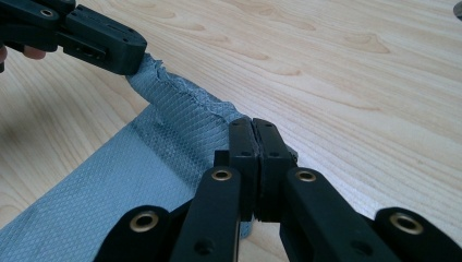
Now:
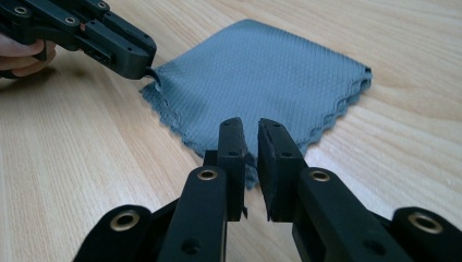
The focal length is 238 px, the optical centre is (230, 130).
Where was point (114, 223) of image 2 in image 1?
on the gripper
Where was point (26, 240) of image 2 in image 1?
out of view
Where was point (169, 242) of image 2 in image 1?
on the gripper
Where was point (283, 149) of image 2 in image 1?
on the gripper
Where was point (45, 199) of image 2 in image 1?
out of view
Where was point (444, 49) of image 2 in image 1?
[335, 156]
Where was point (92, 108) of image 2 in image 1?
out of view
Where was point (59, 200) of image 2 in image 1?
out of view
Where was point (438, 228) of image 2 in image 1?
on the gripper
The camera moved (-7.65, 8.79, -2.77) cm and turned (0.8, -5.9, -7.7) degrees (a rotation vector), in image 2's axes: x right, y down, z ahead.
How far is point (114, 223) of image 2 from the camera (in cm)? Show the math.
Same point in image 1: it moves with the camera, so can't triangulate
Depth by eye ≈ 5.4 cm
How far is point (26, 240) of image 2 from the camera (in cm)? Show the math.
Same point in image 1: out of view, so can't triangulate
Depth by eye ≈ 13.4 cm
